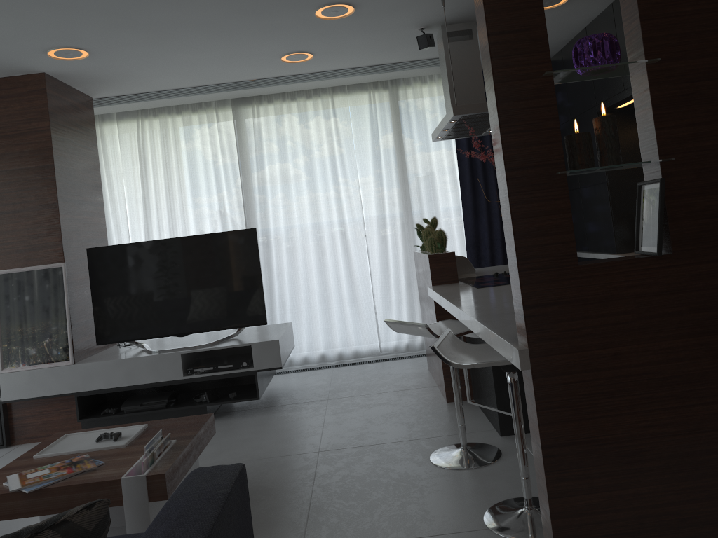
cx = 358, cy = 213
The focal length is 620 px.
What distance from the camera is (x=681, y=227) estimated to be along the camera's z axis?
1796 millimetres

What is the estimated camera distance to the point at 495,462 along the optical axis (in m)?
2.92

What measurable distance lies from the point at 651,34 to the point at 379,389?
3363 millimetres

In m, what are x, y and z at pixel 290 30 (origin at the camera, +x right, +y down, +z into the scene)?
(-0.45, -1.22, 4.12)

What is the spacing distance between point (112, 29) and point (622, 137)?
372 cm

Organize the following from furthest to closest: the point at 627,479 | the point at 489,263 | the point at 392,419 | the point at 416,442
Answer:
the point at 489,263, the point at 392,419, the point at 416,442, the point at 627,479

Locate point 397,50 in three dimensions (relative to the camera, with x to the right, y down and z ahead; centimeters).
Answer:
(30, -128, 486)

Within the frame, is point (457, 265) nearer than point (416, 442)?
No

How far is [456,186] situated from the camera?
5772mm

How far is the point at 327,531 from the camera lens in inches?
96.1

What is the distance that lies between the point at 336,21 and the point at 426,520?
2975 millimetres

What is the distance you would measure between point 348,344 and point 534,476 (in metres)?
3.15

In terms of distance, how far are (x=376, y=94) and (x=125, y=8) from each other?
284 centimetres

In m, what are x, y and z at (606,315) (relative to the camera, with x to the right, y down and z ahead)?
(0.71, 0.29, 1.79)

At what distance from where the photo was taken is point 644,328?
5.86ft

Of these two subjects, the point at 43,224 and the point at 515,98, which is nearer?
the point at 515,98

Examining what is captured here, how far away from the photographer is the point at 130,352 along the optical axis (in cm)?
451

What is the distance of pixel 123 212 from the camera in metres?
5.81

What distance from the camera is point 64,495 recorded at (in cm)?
233

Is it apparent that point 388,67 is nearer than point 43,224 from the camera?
No

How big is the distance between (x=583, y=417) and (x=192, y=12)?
3015mm

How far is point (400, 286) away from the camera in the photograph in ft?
18.9

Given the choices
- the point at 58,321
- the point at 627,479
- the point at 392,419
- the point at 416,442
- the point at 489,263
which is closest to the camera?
the point at 627,479
